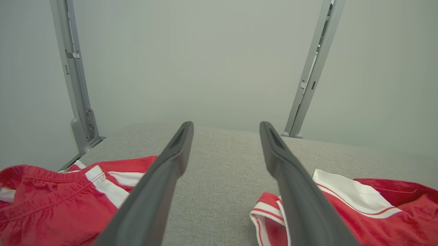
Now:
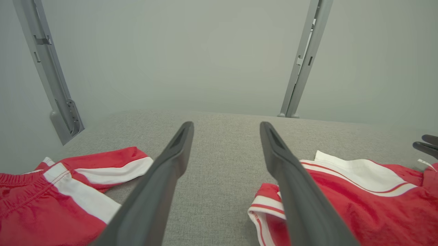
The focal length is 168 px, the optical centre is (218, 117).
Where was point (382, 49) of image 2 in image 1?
[382, 77]
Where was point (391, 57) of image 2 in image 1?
[391, 85]
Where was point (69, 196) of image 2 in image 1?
[104, 194]
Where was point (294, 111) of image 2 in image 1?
[298, 131]
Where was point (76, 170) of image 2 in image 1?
[108, 172]
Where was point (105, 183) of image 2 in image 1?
[131, 185]
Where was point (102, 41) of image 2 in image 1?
[125, 58]
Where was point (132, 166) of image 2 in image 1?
hidden
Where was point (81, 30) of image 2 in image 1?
[108, 48]
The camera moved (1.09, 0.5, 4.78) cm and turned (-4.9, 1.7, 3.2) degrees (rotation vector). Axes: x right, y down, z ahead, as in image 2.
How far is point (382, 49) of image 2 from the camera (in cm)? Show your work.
Match in image 1: (382, 77)
Lens distortion: too large to triangulate
Estimated depth ≈ 63.1 cm
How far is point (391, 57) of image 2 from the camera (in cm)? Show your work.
Match in image 1: (391, 85)
Lens distortion: too large to triangulate
Estimated depth ≈ 64.4 cm
